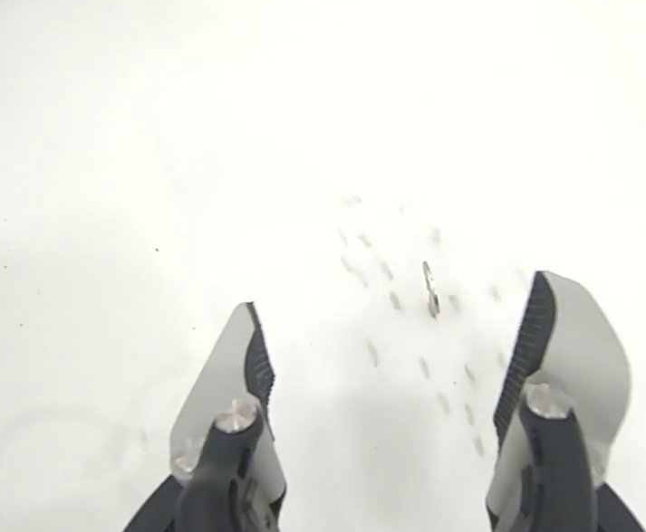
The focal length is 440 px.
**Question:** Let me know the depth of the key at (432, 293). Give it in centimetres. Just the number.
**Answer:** 17.3

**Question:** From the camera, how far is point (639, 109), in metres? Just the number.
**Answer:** 0.175

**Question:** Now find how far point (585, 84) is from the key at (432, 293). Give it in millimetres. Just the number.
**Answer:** 116

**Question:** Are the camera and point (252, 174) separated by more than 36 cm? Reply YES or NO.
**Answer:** NO

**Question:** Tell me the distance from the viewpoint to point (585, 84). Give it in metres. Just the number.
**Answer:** 0.183

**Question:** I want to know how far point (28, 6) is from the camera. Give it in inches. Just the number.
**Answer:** 10.7

